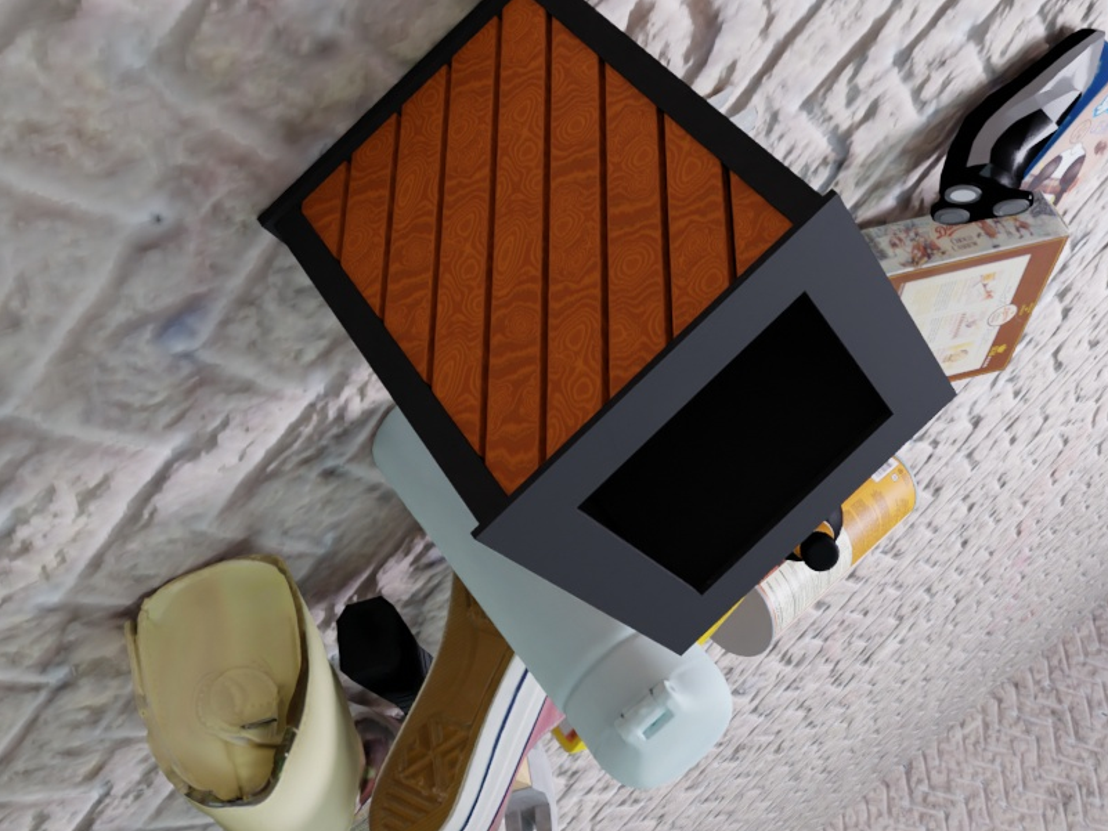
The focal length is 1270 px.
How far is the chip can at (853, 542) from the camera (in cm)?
98.4
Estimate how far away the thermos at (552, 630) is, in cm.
57.5
